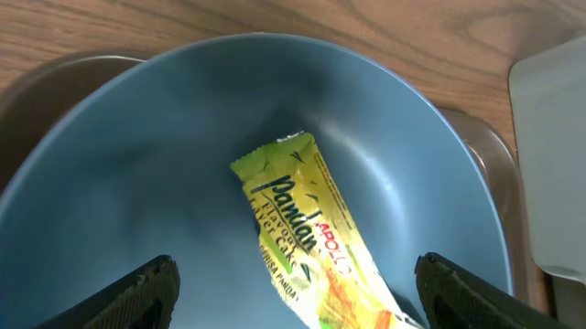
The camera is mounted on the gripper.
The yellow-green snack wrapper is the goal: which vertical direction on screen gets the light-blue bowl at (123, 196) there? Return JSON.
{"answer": "down"}
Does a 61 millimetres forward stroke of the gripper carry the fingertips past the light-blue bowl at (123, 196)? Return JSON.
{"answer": true}
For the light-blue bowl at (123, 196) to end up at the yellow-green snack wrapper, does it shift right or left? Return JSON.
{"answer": "right"}
